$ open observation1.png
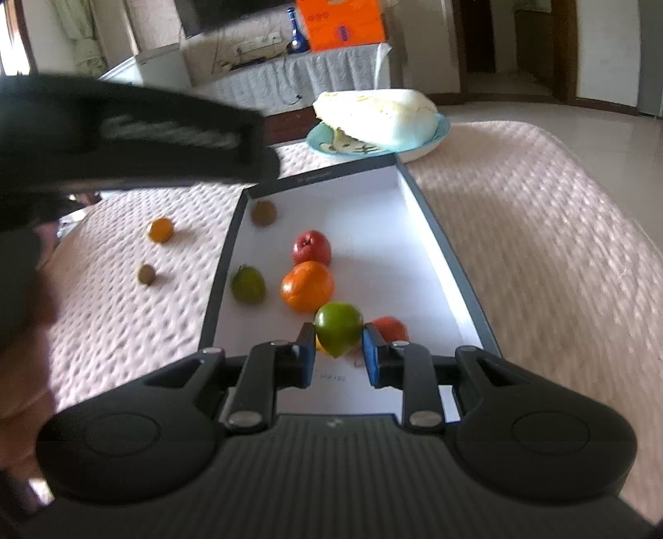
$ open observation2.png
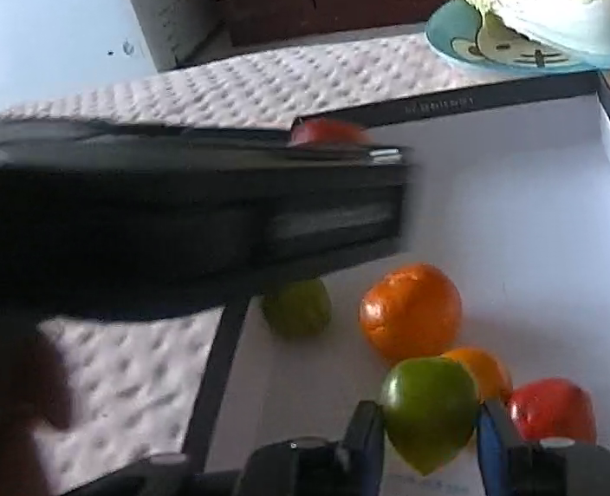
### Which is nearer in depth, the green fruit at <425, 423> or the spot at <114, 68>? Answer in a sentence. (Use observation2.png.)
The green fruit at <425, 423> is closer.

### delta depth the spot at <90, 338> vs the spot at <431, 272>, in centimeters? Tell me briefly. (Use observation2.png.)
About 9.4 centimetres.

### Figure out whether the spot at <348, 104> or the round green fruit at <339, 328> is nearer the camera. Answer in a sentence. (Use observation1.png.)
That would be the round green fruit at <339, 328>.

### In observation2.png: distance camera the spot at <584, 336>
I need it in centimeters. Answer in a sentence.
It's about 23.5 centimetres away.

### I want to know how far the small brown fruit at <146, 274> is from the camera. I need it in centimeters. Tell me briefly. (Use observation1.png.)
Roughly 30.2 centimetres from the viewpoint.

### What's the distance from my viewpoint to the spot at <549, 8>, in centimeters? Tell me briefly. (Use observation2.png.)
37.4 centimetres or so.

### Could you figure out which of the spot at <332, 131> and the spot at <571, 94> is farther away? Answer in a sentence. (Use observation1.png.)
The spot at <571, 94> is deeper.

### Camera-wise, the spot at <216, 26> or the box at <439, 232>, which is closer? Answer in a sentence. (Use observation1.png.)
That's the box at <439, 232>.

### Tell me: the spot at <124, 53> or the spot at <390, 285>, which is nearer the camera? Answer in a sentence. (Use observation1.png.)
The spot at <390, 285> is the nearer one.

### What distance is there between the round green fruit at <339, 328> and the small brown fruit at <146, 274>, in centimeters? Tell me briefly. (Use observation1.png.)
Best guess: 26.9 centimetres.

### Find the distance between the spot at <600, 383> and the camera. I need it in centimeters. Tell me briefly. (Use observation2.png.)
Estimated at 21.6 centimetres.

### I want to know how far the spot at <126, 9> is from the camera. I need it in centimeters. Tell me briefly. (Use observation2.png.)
177.8 centimetres.

